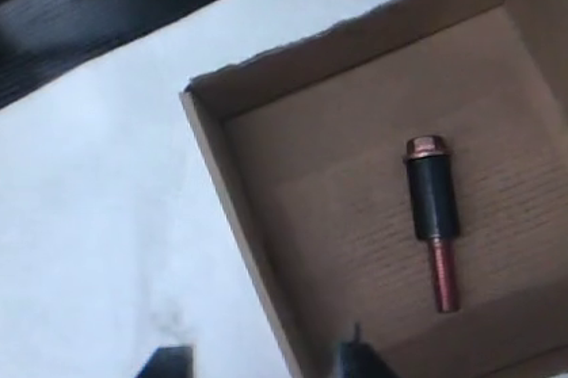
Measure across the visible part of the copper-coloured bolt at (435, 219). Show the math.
Physical size ~ 7.4 cm
Edges: (424, 137), (448, 312)
Apparent size = sqrt((448 - 424)**2 + (312 - 137)**2) = 177 px
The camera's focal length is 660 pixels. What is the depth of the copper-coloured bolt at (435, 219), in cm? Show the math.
Distance from the camera = focal length * physical size / apparent size = 660 * 7.4 / 177 = 27.6 cm
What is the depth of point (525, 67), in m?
0.290
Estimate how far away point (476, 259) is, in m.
0.283
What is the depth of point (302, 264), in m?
0.291
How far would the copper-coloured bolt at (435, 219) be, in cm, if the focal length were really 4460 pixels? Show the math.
Distance from the camera = focal length * physical size / apparent size = 4460 * 7.4 / 177 = 186.5 cm
